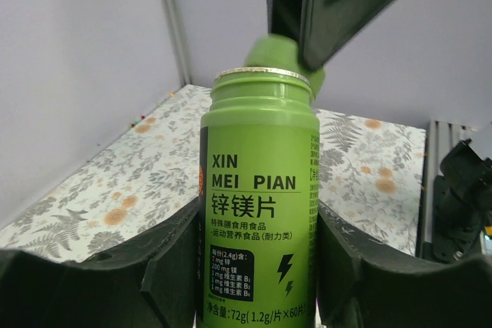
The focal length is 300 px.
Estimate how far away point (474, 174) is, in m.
0.407
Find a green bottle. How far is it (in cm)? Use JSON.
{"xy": [259, 132], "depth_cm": 9.9}
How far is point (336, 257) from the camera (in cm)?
9.0
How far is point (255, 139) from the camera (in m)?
0.099
